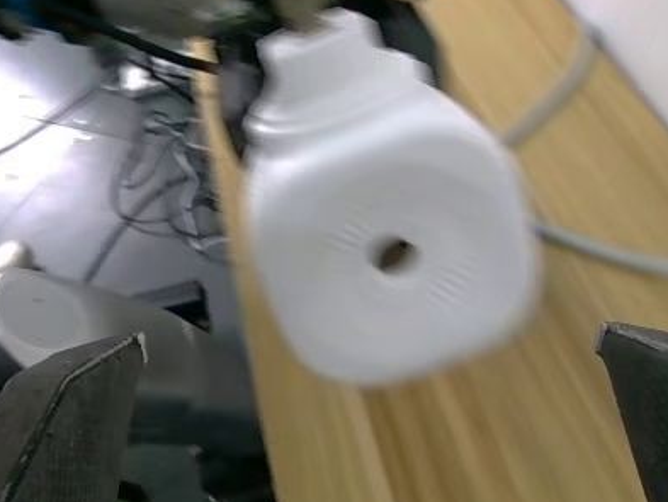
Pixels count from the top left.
- the surface at [262, 11] observed depth (m): 0.226
- how much farther the surface at [600, 300] is than the surface at [97, 376] (m): 0.275
- the surface at [536, 477] depth estimate (m): 0.311
- depth to the surface at [179, 34] (m): 0.320
- the surface at [276, 208] camera depth (m): 0.124
- the surface at [128, 390] depth estimate (m): 0.094
